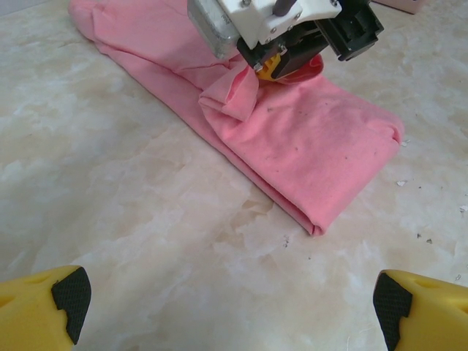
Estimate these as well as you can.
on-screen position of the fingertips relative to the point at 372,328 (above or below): above
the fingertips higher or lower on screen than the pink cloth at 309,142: lower
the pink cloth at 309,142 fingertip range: 18.0 centimeters
